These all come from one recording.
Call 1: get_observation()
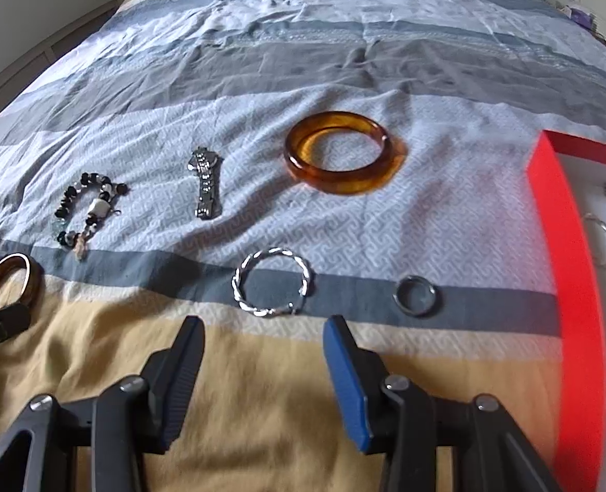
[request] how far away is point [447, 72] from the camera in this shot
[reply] 27.1 cm
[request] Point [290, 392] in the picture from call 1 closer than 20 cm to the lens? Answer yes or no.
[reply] yes
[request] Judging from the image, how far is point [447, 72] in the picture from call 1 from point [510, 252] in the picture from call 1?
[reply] 22.1 cm
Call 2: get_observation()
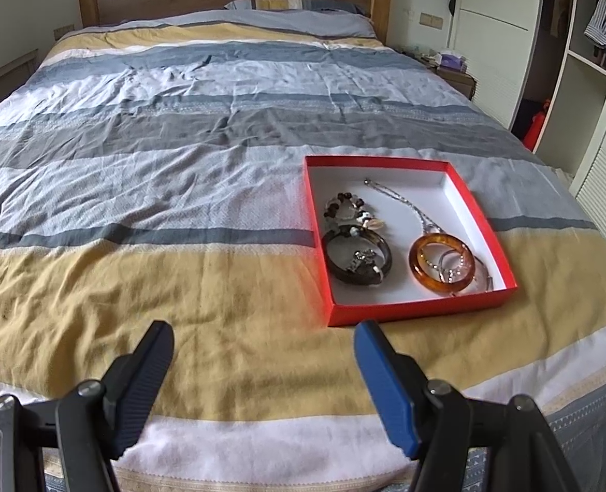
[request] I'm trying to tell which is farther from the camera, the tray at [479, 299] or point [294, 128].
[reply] point [294, 128]
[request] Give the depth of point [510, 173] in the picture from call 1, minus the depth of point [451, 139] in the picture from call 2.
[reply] -37.4 cm
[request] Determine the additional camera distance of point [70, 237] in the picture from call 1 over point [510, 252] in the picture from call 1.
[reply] 4.2 cm
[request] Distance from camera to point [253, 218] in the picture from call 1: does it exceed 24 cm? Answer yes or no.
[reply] no
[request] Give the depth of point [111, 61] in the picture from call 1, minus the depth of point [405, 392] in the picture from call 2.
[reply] 38.3 cm
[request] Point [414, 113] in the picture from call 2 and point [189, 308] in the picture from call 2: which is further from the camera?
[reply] point [414, 113] in the picture from call 2
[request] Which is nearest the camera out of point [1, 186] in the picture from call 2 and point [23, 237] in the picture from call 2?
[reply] point [23, 237] in the picture from call 2
